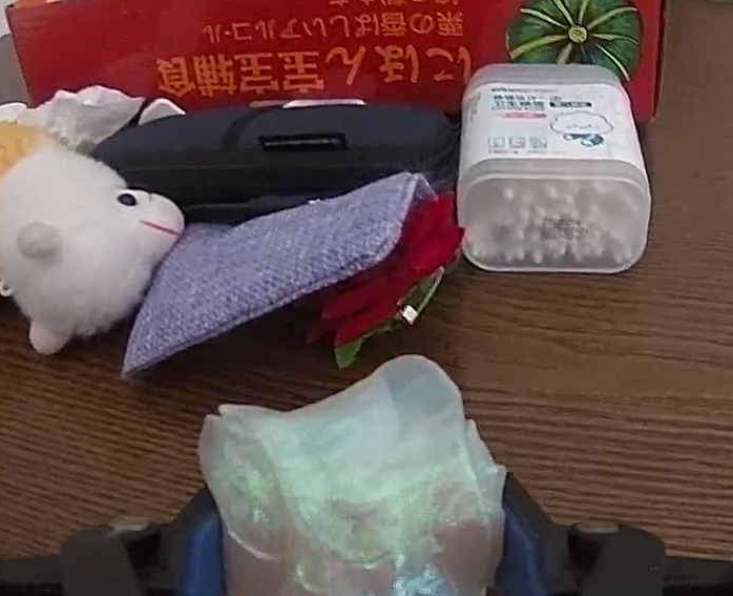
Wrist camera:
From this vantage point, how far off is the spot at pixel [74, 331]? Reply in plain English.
I'd estimate 9.8 inches.
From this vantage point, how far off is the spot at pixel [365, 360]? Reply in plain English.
I'd estimate 9.3 inches.
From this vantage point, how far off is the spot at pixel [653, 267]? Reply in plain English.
I'd estimate 10.2 inches.
